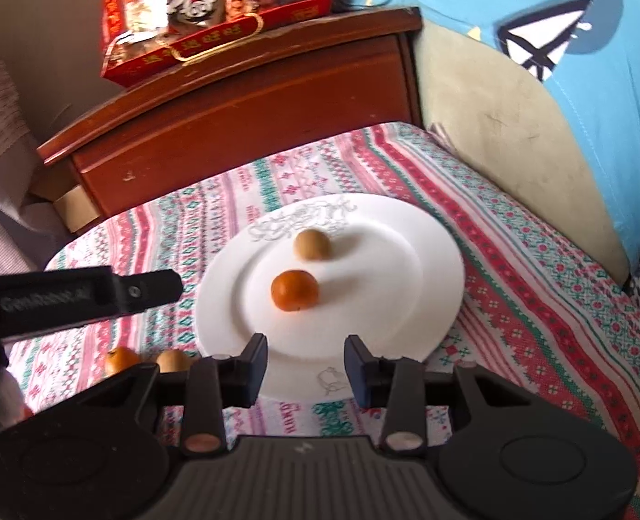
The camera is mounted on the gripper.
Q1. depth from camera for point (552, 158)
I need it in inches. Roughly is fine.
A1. It's about 9 in away.

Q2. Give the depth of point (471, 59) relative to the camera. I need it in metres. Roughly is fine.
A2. It's about 0.28 m away.

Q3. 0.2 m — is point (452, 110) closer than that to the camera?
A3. No.

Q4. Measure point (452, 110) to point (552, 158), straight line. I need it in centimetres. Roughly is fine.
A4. Looks like 16 cm.

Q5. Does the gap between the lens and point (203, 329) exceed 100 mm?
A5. Yes.

